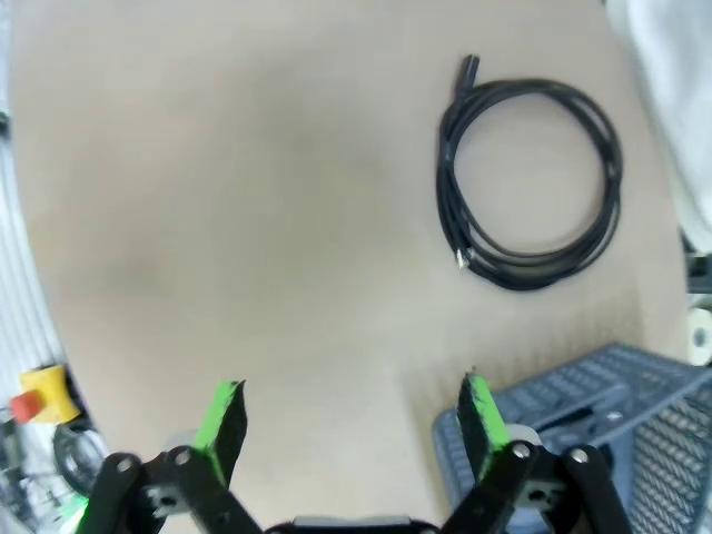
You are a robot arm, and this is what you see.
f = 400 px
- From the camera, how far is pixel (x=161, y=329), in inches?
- It's roughly 12 in from the lens.
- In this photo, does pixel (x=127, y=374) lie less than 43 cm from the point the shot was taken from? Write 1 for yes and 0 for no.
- 1
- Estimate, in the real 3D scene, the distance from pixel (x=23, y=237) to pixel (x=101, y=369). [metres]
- Roughly 0.30 m.
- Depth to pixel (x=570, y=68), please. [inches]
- The depth is 11 in.
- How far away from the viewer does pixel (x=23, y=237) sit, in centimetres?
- That's 43 cm.
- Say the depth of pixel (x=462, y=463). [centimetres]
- About 23 cm from the camera.
